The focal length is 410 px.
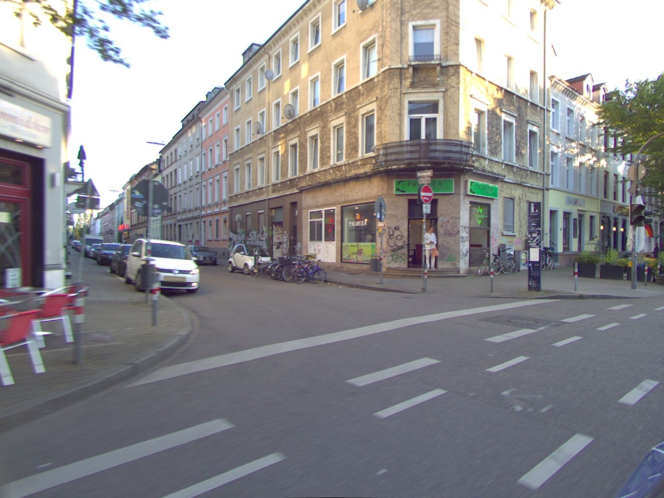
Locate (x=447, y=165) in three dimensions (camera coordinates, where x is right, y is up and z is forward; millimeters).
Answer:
(4643, 3229, 16479)

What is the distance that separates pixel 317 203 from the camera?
2273 centimetres

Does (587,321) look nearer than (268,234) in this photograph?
Yes

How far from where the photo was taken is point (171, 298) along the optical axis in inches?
465

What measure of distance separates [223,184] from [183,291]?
24658 millimetres

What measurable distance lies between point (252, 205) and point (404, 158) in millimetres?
16971

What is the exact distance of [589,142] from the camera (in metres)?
27.1

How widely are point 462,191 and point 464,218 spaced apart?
1124 millimetres

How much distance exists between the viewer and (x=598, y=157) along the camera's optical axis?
28173 mm

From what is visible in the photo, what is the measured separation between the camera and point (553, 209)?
24.6 meters

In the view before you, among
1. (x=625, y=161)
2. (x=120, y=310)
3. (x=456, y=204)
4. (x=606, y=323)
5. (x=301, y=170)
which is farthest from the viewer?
(x=625, y=161)

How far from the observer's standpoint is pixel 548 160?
22.8 meters

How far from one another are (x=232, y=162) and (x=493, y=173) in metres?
22.5

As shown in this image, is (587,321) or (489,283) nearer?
(587,321)

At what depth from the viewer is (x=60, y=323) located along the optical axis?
7159mm

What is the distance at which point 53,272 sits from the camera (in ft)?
32.1

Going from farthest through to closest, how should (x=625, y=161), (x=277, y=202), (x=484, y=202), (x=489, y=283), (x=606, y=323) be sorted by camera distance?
(x=625, y=161) > (x=277, y=202) > (x=484, y=202) > (x=489, y=283) > (x=606, y=323)

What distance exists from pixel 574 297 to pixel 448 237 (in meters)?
5.87

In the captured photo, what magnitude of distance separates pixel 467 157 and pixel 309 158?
9890mm

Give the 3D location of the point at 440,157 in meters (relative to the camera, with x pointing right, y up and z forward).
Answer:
(4.28, 3.47, 16.24)

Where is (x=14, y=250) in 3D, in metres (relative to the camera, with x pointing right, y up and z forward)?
(-7.14, -0.04, 9.31)

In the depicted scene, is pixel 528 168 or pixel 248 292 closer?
pixel 248 292

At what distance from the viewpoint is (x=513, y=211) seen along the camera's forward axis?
2066 cm
